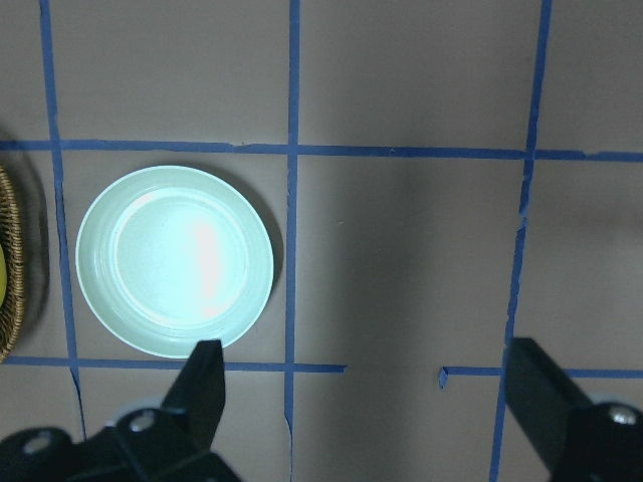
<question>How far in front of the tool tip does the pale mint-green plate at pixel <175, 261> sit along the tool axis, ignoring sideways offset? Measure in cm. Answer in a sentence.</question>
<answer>Measured along the approach axis, the fingertips are short of the pale mint-green plate at pixel <175, 261> by 32.5 centimetres.</answer>
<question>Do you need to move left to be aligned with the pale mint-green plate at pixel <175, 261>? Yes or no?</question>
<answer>yes</answer>
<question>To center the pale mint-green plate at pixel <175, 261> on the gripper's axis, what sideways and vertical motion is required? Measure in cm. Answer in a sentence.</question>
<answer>To line the gripper up with the pale mint-green plate at pixel <175, 261> in its own frame, it should move 18.0 centimetres left and 5.3 centimetres down.</answer>
